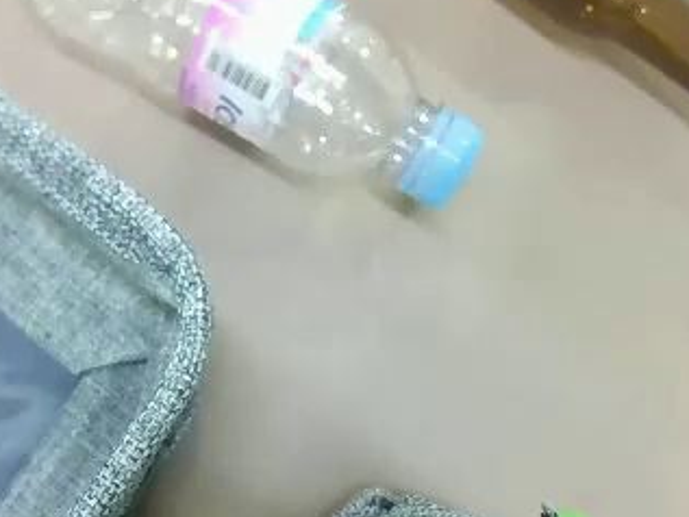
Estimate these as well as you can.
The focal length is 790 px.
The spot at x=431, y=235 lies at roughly 28.3 centimeters from the camera.
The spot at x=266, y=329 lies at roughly 26.3 centimeters from the camera.
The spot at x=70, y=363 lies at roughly 23.8 centimeters from the camera.
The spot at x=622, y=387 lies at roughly 28.8 centimeters from the camera.
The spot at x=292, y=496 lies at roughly 25.3 centimeters from the camera.
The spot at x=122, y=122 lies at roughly 26.7 centimeters from the camera.
